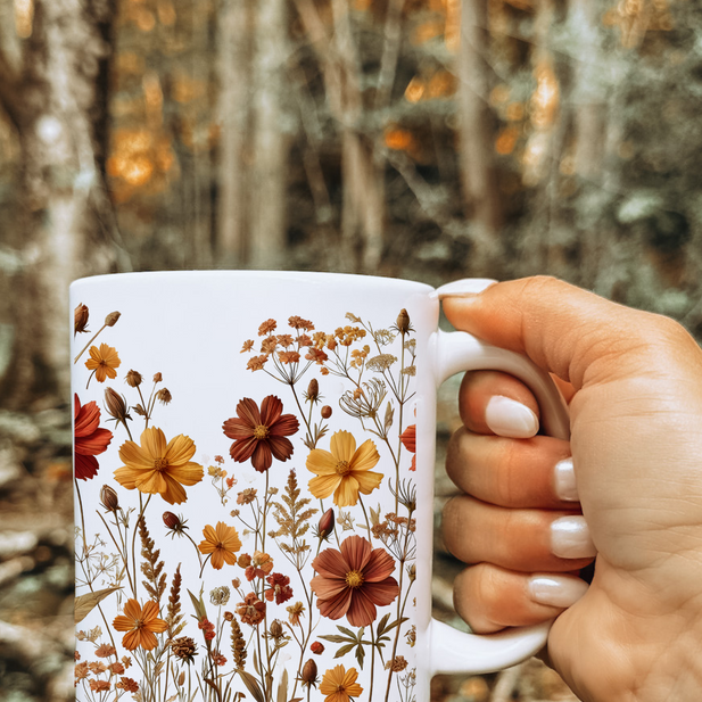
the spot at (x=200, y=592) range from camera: 20.4cm
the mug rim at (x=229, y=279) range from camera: 19.7cm
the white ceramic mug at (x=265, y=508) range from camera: 20.2cm
